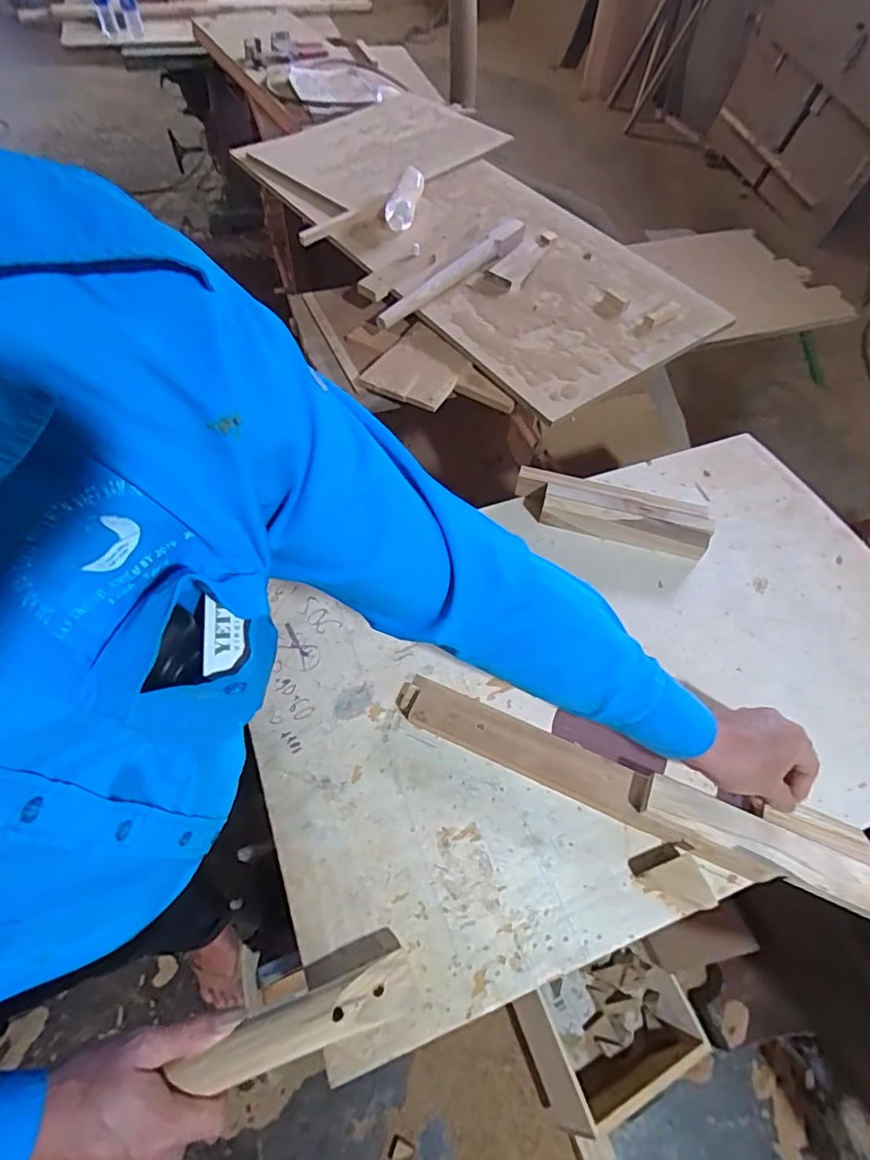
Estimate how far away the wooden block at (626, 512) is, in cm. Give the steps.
Opposite edges: (515, 489), (712, 535)
Actual span ~ 27.1 cm
Span in the image = sqrt((712 - 515)**2 + (535 - 489)**2) = 202 px
Focal length ~ 560 px
Depth = focal length * actual span / span in the image = 560 * 27.1 / 202 = 75.1 cm
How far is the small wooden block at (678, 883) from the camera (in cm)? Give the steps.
Opposite edges: (653, 848), (688, 914)
Actual span ~ 7.1 cm
Span in the image = sqrt((688 - 653)**2 + (914 - 848)**2) = 75 px
Depth = focal length * actual span / span in the image = 560 * 7.1 / 75 = 53.0 cm
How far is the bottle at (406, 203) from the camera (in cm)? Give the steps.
Opposite edges: (415, 167), (392, 231)
Actual span ~ 15.2 cm
Span in the image = sqrt((415 - 392)**2 + (231 - 167)**2) = 68 px
Depth = focal length * actual span / span in the image = 560 * 15.2 / 68 = 125.2 cm
